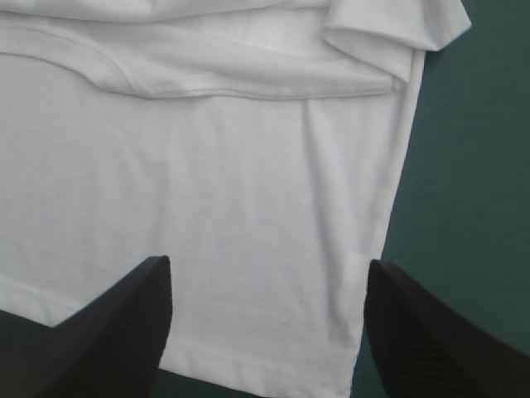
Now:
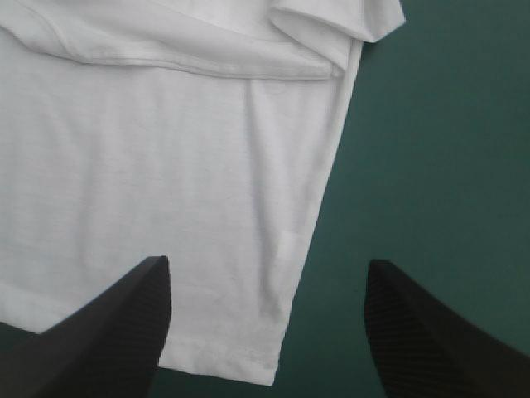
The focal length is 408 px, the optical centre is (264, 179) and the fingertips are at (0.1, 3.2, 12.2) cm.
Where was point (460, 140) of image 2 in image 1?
out of view
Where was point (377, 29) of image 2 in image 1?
[440, 36]
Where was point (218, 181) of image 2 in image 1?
[279, 203]
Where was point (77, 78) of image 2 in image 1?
[144, 112]
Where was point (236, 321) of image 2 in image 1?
[305, 345]
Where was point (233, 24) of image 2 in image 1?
[287, 47]
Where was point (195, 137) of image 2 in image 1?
[254, 160]
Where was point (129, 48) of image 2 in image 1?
[189, 81]
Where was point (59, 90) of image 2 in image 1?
[128, 125]
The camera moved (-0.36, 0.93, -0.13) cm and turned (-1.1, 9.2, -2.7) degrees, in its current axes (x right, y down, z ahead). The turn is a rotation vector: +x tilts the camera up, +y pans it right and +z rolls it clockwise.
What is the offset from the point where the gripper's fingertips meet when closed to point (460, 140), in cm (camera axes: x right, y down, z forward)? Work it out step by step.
Same point in image 1: out of view, so can't triangulate
Depth by eye ≈ 31.3 cm
Right of the camera = (x − centre x) × depth ÷ focal length = (460 − 264) × 31.3 ÷ 408 = 15.0 cm
Down from the camera = (y − centre y) × depth ÷ focal length = (140 − 179) × 31.3 ÷ 408 = -3.0 cm
From the fingertips = (right, down, depth) − fingertips = (15.0, -3.0, 31.3) − (0.1, 3.2, 12.2) = (14.9, -6.2, 19.1) cm
Would closing now pinch that exact spot? no
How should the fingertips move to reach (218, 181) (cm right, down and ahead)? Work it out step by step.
Same point in image 1: (279, 203)
Lens distortion: small
Corrected for the turn = (279, 203) rotated by (1.1, -9.2, 2.7) degrees = (212, 194)
Shift in y = 194 − 181 = 13 px
Pixels from centre = 194 − 179 = 15 px
Depth = (focal length × move down − pixels from centre × move ahead) ÷ shift = (408 × 0.93 − 15 × (-0.13)) ÷ 13 = (379.44 − (-1.95)) ÷ 13 = 381.39 ÷ 13 = 29.3 cm
Right of the camera = (x − centre x) × depth ÷ focal length = (218 − 264) × 29.3 ÷ 408 = -3.3 cm
Down from the camera = (y − centre y) × depth ÷ focal length = (181 − 179) × 29.3 ÷ 408 = 0.1 cm
From the fingertips = (right, down, depth) − fingertips = (-3.3, 0.1, 29.3) − (0.1, 3.2, 12.2) = (-3.4, -3.1, 17.1) cm
Would closing now pinch that exact spot? no
